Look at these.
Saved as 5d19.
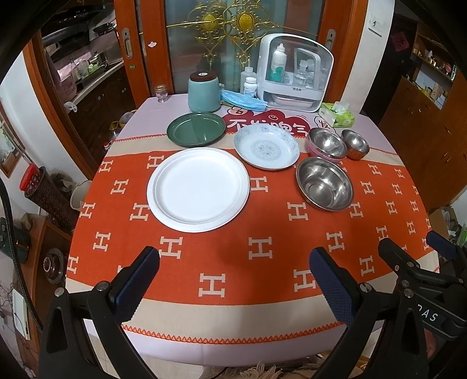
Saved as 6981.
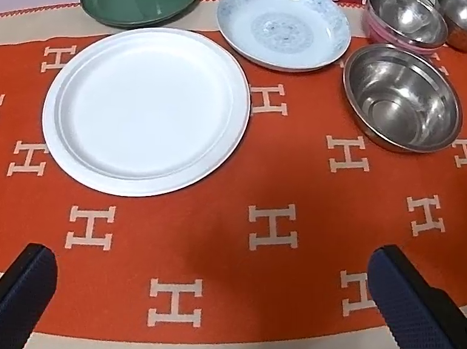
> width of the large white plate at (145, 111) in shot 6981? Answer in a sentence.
To fit around the large white plate at (145, 111) in shot 6981, the fingers should spread 22.8 cm.
